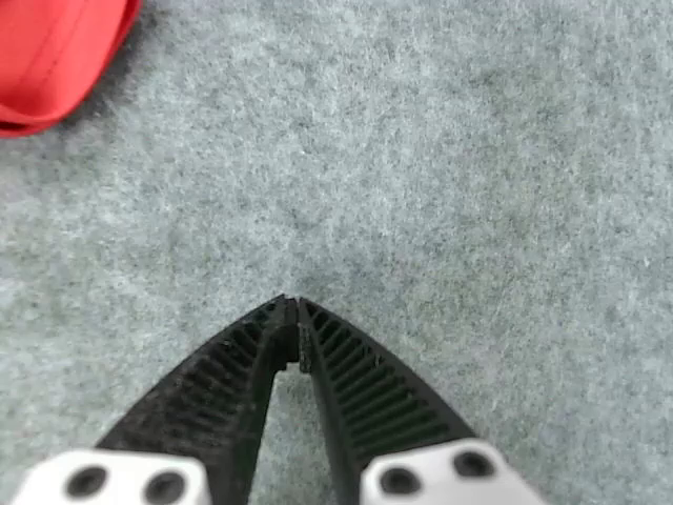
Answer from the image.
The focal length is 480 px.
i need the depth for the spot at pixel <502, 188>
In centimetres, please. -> About 14.8 centimetres.
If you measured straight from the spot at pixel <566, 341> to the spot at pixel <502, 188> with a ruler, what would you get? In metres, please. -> About 0.052 metres.
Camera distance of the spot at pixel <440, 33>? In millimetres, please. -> About 146 millimetres.
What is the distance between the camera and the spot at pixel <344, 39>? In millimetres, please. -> About 140 millimetres.
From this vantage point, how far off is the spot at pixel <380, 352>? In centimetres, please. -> About 10.4 centimetres.
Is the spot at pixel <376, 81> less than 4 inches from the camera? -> No.
